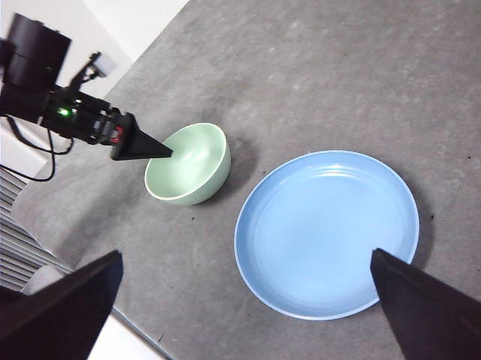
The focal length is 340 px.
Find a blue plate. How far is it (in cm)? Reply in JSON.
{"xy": [326, 234], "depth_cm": 37.9}
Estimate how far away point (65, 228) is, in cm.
59.8
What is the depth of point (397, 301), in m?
0.103
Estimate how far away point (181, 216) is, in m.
0.495
